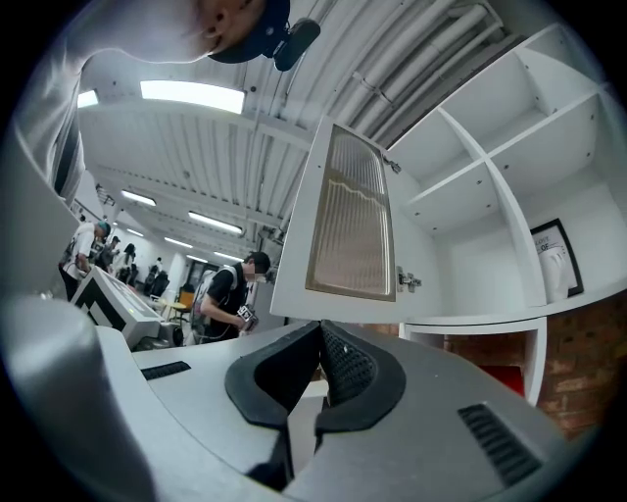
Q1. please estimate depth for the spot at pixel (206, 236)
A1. about 3617 millimetres

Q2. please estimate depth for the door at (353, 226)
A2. about 307 millimetres

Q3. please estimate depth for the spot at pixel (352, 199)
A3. about 329 millimetres

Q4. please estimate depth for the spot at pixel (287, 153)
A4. about 1598 millimetres

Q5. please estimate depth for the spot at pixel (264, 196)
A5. about 2405 millimetres

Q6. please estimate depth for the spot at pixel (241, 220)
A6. about 3061 millimetres

